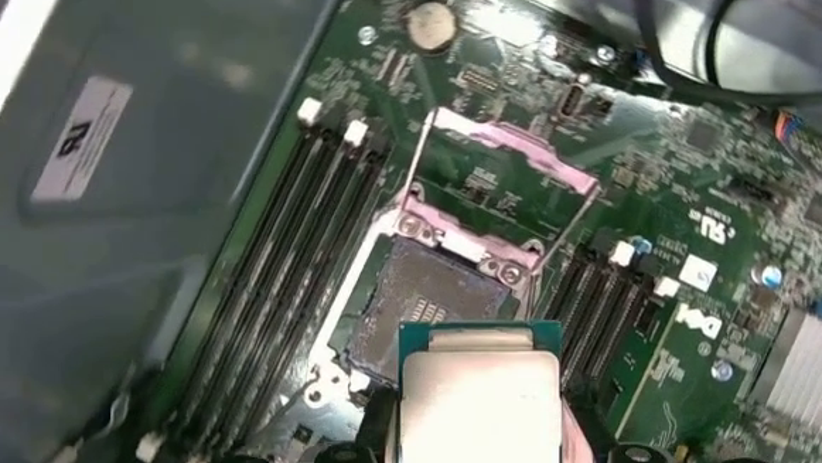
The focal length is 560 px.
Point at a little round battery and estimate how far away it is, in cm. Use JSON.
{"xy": [433, 24], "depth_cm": 23.3}
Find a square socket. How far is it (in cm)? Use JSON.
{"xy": [422, 289], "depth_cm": 23.3}
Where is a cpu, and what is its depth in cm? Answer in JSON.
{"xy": [478, 422], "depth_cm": 14.9}
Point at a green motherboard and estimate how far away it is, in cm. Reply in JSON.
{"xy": [732, 190], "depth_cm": 23.6}
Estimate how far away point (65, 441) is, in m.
0.19
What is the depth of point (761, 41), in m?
0.25
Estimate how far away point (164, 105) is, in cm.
15.3
